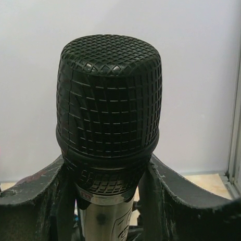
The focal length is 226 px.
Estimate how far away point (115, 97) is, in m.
0.075
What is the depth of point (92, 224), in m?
0.125
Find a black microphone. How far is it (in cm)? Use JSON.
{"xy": [108, 95], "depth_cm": 7.5}
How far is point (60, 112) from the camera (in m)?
0.091
